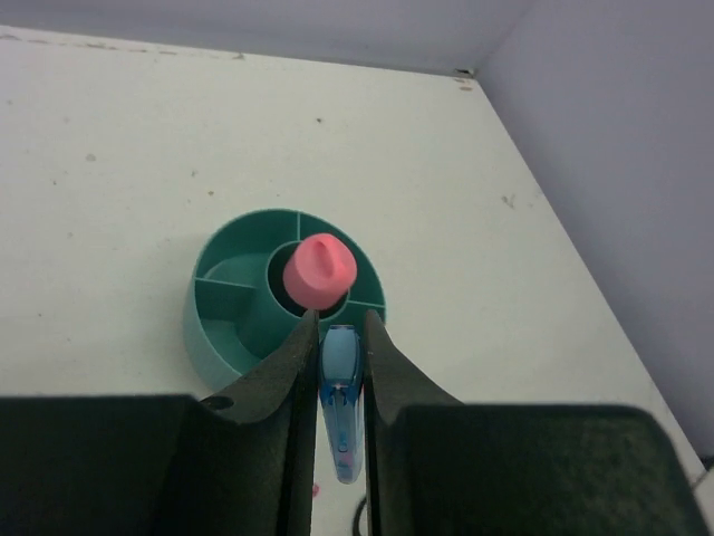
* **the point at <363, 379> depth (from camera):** 0.11 m.
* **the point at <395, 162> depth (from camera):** 0.58 m.
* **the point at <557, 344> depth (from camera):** 0.56 m.
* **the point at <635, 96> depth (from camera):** 0.62 m.
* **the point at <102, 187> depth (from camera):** 0.39 m.
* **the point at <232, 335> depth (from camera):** 0.33 m.
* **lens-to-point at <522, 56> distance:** 0.76 m.
